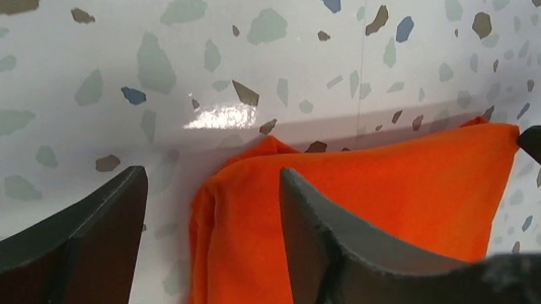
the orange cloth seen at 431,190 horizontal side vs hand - right
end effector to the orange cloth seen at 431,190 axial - 0.031 meters
